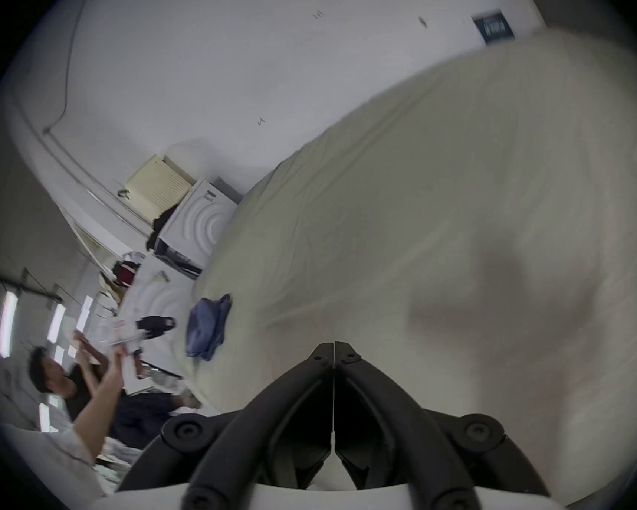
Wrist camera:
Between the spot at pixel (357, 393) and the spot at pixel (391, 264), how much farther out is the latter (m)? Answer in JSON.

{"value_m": 0.177}

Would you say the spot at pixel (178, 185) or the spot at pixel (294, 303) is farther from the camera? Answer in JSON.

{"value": "spot at pixel (178, 185)"}

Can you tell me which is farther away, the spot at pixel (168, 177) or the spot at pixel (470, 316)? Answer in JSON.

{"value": "spot at pixel (168, 177)"}

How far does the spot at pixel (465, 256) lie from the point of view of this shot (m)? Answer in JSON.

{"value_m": 0.180}

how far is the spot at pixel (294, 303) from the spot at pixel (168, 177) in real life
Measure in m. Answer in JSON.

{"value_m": 1.686}

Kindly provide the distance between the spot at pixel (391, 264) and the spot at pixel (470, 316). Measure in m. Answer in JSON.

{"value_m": 0.113}

